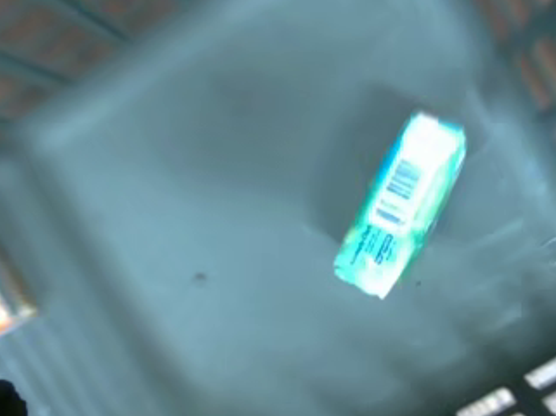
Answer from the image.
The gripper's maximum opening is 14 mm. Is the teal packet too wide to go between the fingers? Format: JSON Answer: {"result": true}
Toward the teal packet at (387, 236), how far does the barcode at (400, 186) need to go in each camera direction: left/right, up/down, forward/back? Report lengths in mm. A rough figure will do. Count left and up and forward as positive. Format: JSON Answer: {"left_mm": 5, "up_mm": -20, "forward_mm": 1}
